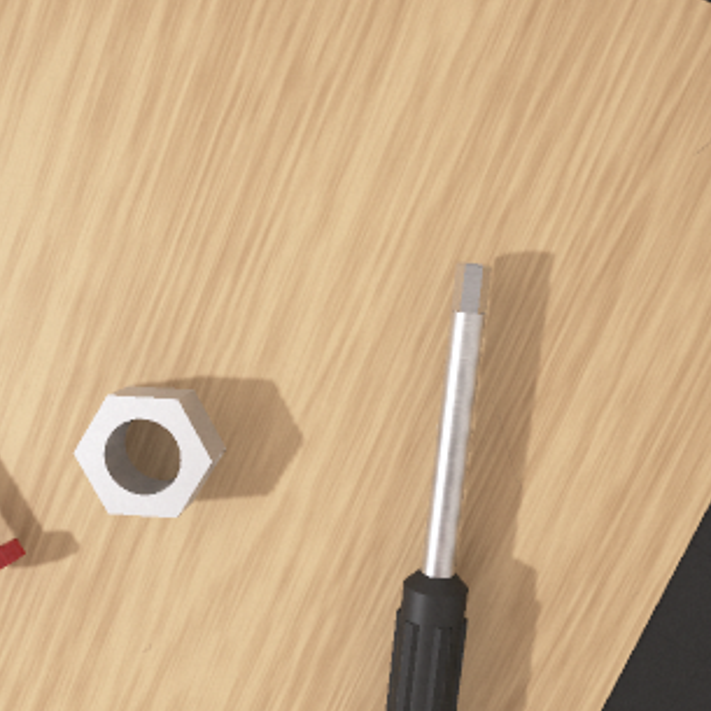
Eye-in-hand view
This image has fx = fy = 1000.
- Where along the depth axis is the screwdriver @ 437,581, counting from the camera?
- 0.209 metres
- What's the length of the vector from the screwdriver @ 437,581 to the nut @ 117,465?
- 0.074 metres
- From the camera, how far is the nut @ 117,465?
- 0.218 metres
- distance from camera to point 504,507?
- 0.219 metres
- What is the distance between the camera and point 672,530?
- 0.215 metres
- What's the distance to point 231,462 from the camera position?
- 0.224 metres
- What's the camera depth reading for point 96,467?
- 0.212 metres
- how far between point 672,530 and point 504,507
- 0.038 metres
